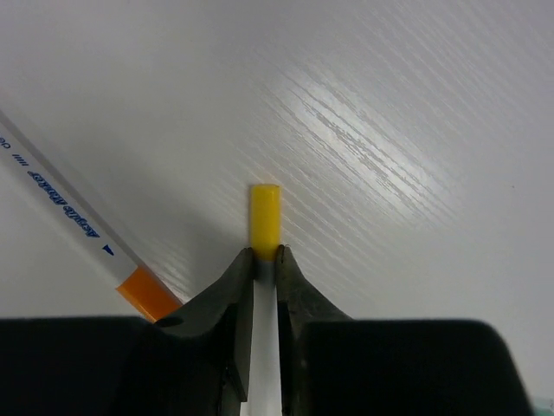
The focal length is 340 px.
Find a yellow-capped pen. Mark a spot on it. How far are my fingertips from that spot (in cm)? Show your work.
Where the fingertips would meet: pixel (266, 255), depth ≈ 14.9 cm
Yellow-capped pen: pixel (264, 195), depth ≈ 14.3 cm
Forward = object depth − fingertip depth = 14.3 − 14.9 = -0.6 cm
Right of the fingertips ≈ -0.1 cm
Down from the fingertips ≈ -2.6 cm
Total distance = √(forward² + right² + down²) = √((-0.6)² + (-0.1)² + (-2.6)²) = 2.7 cm
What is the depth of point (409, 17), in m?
0.14
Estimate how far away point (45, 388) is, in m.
0.03
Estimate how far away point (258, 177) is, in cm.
14.6
